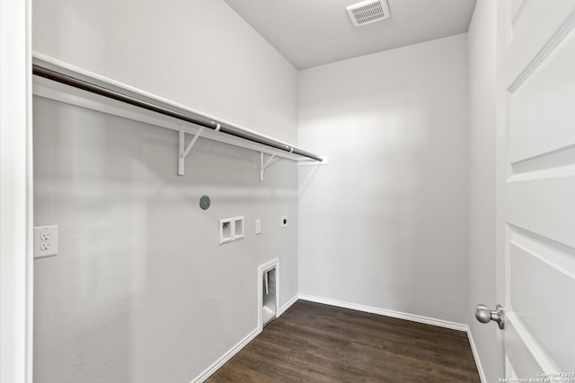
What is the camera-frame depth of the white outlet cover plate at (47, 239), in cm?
99.9
